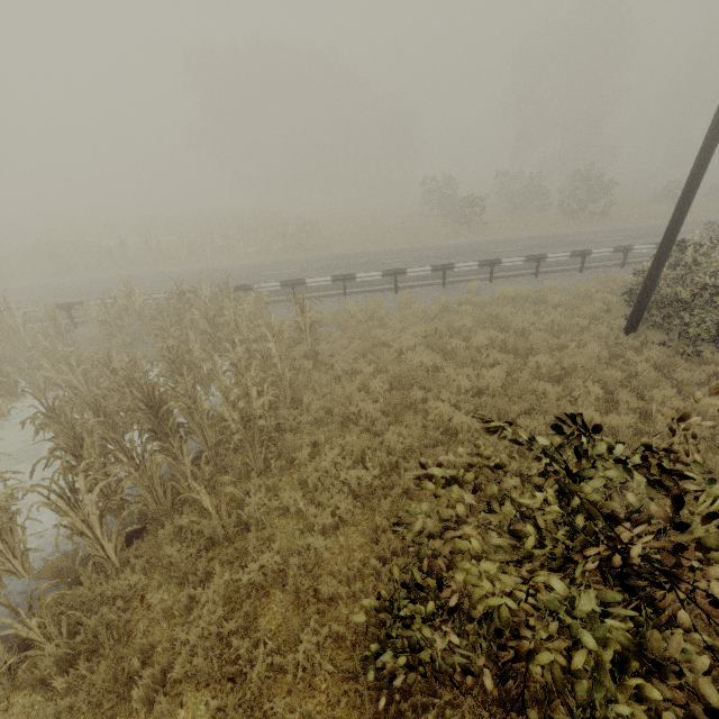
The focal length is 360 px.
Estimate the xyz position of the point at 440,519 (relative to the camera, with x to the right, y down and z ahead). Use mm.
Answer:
(698, 1372, 3082)

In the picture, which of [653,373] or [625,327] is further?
[625,327]

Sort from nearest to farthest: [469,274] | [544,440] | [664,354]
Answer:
1. [544,440]
2. [664,354]
3. [469,274]

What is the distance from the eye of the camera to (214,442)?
694 cm

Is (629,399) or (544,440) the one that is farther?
(629,399)

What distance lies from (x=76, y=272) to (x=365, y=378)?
851 inches

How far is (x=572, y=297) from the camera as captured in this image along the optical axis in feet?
42.8

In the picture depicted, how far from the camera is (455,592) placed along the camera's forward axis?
10.0ft

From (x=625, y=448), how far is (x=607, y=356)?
3648mm

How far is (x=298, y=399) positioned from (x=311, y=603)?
447cm

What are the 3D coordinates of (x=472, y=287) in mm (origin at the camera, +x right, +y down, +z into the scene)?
(4203, -2697, 13383)

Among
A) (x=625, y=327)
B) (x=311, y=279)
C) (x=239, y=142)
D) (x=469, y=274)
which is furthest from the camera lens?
(x=239, y=142)

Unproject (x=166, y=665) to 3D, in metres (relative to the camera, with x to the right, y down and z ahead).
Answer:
(-2.13, 3.39, 3.98)

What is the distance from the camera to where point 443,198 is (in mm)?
27641

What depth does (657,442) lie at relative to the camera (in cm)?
625

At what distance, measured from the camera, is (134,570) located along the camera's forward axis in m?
5.18

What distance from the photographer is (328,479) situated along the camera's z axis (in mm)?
6004

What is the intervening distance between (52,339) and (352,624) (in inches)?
440

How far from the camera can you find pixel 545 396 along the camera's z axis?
776 cm

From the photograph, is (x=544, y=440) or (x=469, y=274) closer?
(x=544, y=440)
